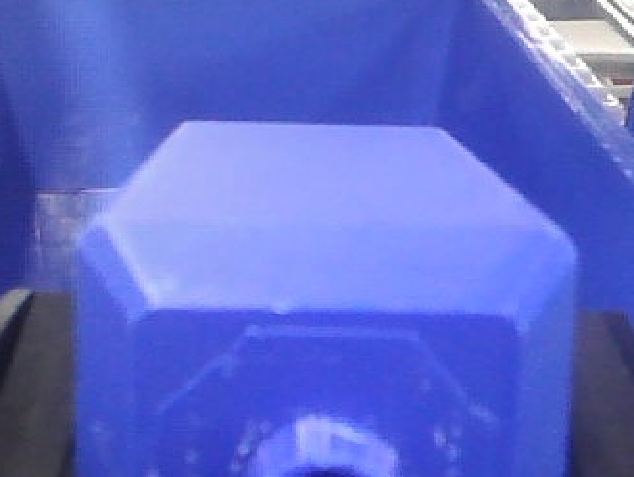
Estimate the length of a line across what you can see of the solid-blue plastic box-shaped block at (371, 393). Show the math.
Real span ≈ 4.2 cm
Edges: (76, 391), (568, 395)
Span in pixels = sqrt((568 - 76)^2 + (395 - 391)^2) = 492 px
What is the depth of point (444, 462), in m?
0.075
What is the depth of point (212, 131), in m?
0.116
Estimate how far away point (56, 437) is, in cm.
9.0
